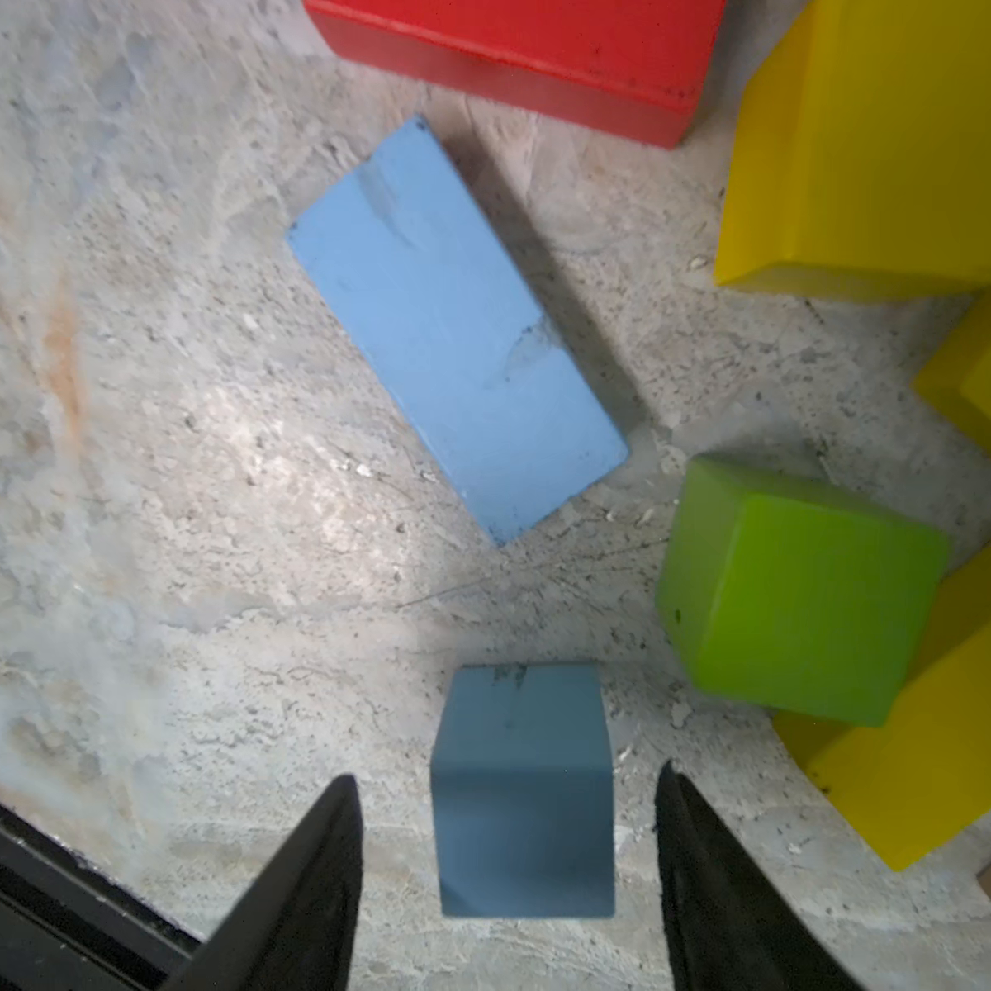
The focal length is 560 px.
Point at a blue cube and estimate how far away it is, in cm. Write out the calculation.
Location: (520, 789)
Endpoints: (431, 792), (614, 790)
Size in the image = √((614 - 431)² + (792 - 790)²) = 183 px
True size ≈ 3.0 cm
Distance from the camera = focal length × true size / size in the image = 560 × 3.0 / 183 = 9.2 cm
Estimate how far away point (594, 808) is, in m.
0.092
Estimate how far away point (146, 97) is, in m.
0.100
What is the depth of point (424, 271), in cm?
8.9
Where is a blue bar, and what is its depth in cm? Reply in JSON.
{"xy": [452, 332], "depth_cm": 9.1}
